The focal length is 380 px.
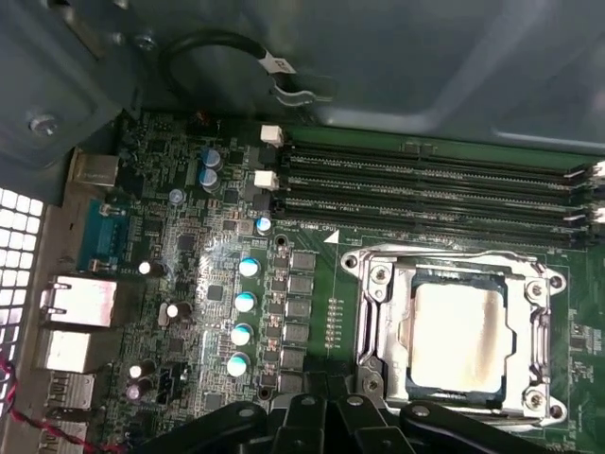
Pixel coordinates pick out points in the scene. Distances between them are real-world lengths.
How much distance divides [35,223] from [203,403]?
0.10 meters

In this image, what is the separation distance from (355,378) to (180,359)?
0.253 ft

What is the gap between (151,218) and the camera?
0.569 feet

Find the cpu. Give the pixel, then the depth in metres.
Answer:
[460, 337], 0.159 metres

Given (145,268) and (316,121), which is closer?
(145,268)

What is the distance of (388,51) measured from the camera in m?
0.13

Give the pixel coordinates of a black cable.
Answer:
(217, 37)

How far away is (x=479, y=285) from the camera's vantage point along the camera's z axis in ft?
0.54

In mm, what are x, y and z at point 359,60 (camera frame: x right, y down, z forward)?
(21, -63, 136)

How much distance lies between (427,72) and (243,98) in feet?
0.26

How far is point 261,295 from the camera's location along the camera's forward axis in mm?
169

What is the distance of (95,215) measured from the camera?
16.4cm

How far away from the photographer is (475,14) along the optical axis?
0.11 metres

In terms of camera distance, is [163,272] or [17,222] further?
[163,272]

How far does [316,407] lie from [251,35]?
0.399 ft

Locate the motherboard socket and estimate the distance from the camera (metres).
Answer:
(378, 326), 0.162 metres

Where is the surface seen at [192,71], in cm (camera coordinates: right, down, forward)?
(-4.3, -6.2, 14.4)

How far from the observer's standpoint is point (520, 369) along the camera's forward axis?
15.9cm

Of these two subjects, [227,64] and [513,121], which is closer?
[227,64]

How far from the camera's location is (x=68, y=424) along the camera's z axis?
14.5 cm
